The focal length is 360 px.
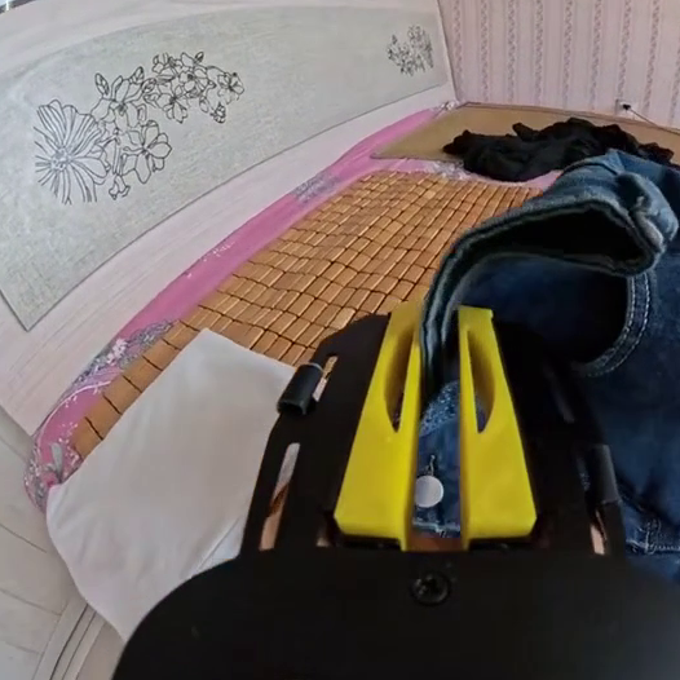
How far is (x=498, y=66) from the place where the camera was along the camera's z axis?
165.1 cm

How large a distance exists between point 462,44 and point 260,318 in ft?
7.158

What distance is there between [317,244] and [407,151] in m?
0.693

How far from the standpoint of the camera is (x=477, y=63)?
1707 millimetres

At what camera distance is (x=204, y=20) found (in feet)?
2.260

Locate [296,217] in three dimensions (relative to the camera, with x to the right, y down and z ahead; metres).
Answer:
(-0.125, -0.319, 0.948)

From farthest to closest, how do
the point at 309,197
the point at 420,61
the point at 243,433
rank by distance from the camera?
the point at 420,61 > the point at 309,197 > the point at 243,433

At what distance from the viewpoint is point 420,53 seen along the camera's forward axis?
1.504 metres

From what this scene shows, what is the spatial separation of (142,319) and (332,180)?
0.701 m

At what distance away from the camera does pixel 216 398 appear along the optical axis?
1.631 ft

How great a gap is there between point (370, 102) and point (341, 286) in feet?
3.398

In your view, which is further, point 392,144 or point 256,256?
point 392,144

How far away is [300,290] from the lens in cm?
70.1

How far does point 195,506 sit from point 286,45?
118.3 cm

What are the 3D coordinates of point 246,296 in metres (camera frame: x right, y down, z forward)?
(-0.189, -0.082, 0.727)

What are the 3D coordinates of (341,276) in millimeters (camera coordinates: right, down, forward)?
(2, -123, 706)

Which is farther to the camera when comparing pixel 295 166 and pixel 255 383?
pixel 295 166

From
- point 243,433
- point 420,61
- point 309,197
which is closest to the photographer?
point 243,433

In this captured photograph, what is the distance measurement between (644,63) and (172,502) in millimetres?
2601

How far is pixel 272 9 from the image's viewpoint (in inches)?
32.41

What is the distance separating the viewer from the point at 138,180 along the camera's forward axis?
70.8cm

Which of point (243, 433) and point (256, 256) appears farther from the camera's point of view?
point (256, 256)

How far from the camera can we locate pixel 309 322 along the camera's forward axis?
2.056 feet
